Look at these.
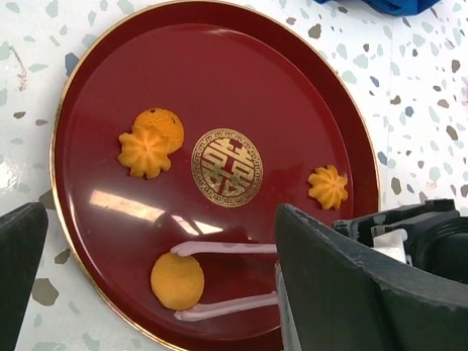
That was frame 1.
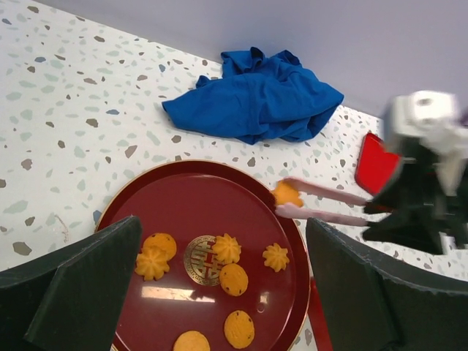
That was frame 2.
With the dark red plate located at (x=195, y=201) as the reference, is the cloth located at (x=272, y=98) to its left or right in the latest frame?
Right
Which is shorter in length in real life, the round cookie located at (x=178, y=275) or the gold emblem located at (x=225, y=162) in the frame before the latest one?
The round cookie
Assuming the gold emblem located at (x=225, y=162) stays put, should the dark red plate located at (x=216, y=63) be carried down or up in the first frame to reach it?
Down
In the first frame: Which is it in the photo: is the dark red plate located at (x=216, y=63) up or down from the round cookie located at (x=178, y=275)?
Up
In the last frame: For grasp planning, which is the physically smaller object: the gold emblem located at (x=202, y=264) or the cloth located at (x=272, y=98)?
The gold emblem
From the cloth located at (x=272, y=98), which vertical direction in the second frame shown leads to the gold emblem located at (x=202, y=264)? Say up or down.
Down
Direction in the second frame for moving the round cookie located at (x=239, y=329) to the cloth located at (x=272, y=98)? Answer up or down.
Up
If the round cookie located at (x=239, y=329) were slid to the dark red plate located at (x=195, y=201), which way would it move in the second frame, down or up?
Up
